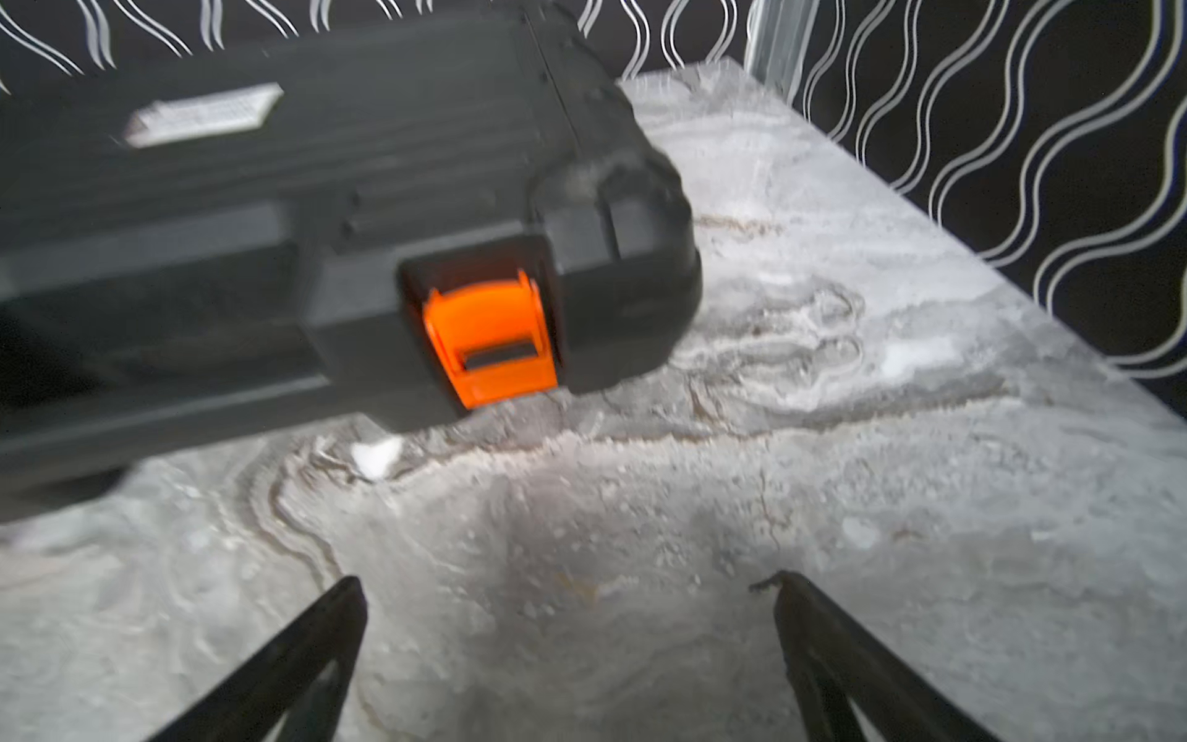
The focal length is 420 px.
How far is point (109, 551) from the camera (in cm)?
15.3
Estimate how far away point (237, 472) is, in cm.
16.9
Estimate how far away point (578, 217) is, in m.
0.125
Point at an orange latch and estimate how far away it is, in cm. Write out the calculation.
Location: (488, 340)
Opposite edges: (436, 353), (547, 326)
Apparent span = sqrt((547 - 436)**2 + (353 - 326)**2) = 114 px
Real span ~ 3.7 cm
Distance from the camera = focal length * real span / apparent span = 420 * 3.7 / 114 = 13.6 cm
